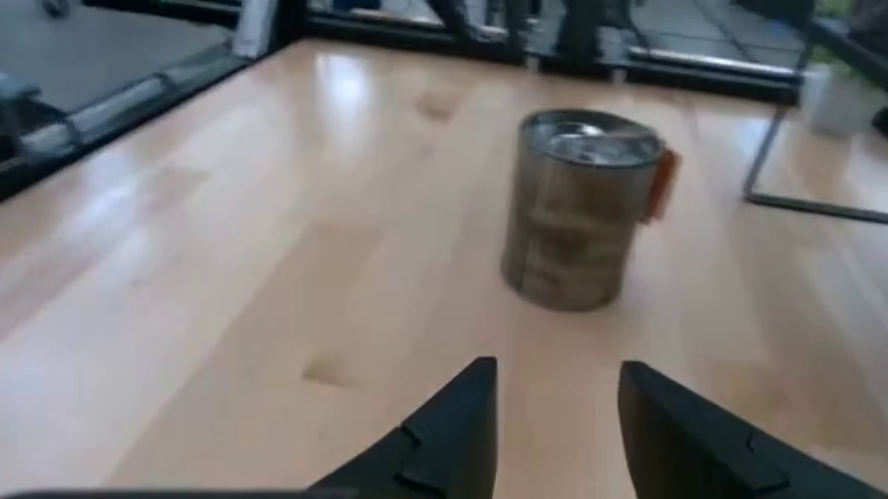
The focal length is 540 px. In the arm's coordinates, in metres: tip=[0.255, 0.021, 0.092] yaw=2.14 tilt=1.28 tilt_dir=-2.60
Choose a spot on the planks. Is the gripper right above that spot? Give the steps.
Planks: pixel (386, 361)
Spot straight below the gripper: below the picture
Gap right in the picture ≈ -0.066 m
Gap up in the picture ≈ 0.112 m
Picture right, in the arm's axes = (cos(yaw), sin(yaw)) = (cos(2.14), sin(2.14)) = (-0.539, 0.842)
Picture up, in the arm's axes = (-sin(yaw), cos(yaw)) = (-0.842, -0.539)
Move = gap right · picture right + gap up · picture up = -0.066 · (-0.539, 0.842) + 0.112 · (-0.842, -0.539) = (-0.059, -0.116) m
New position = tip + move = (0.255, 0.021) + (-0.059, -0.116) = (0.196, -0.095) m
Length of the move = √((-0.059)² + (-0.116)²) = 0.130 m
Lined up (within 0.02 m)? 0.130 ≥ 0.02, so no
